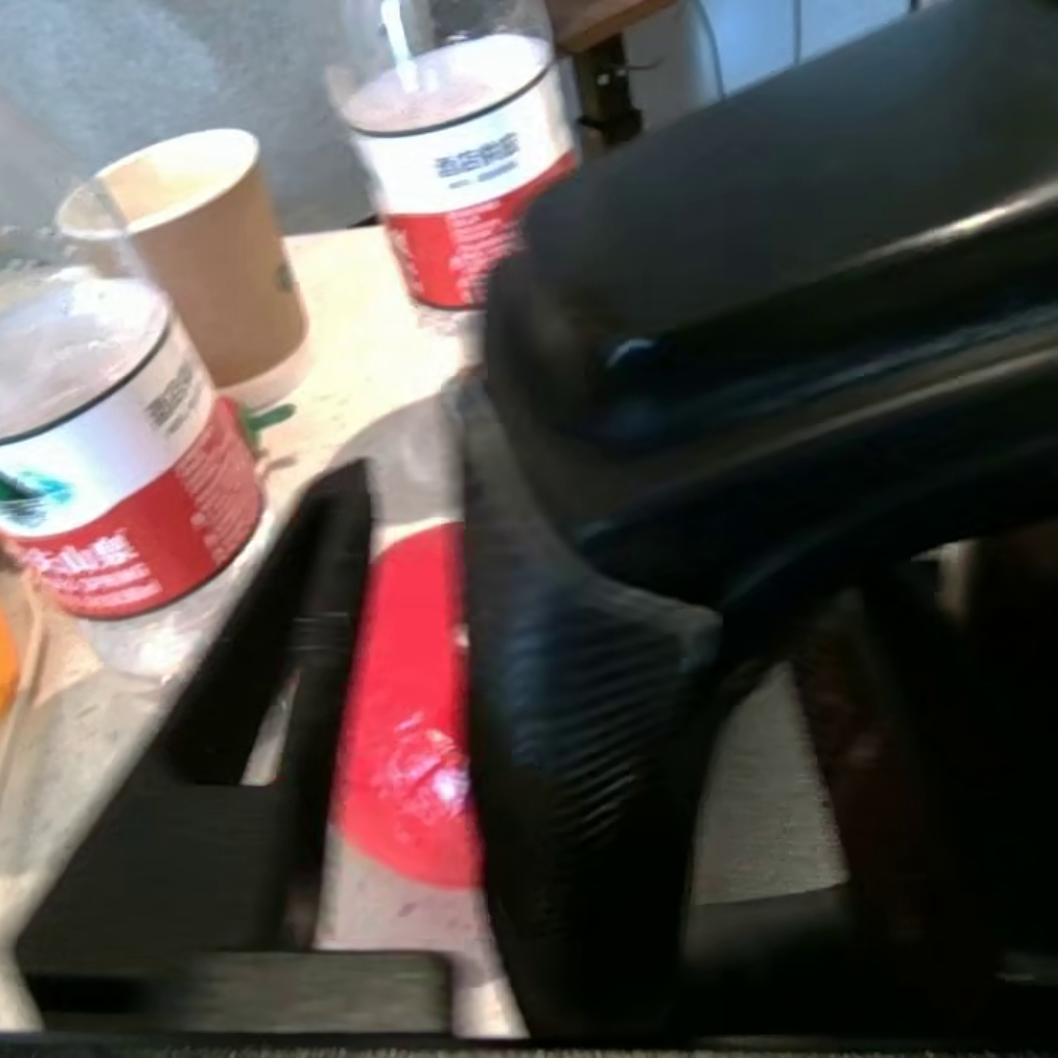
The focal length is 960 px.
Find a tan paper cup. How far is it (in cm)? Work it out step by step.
Position in the image: (235, 303)
Endpoints: (167, 140), (297, 382)
Apparent size = sqrt((297 - 167)^2 + (382 - 140)^2) = 275 px
Physical size ≈ 10.8 cm
Depth = focal length * physical size / apparent size = 960 * 10.8 / 275 = 37.7 cm
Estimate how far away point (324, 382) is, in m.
0.403
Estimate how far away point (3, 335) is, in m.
0.198
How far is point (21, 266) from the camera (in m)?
0.197
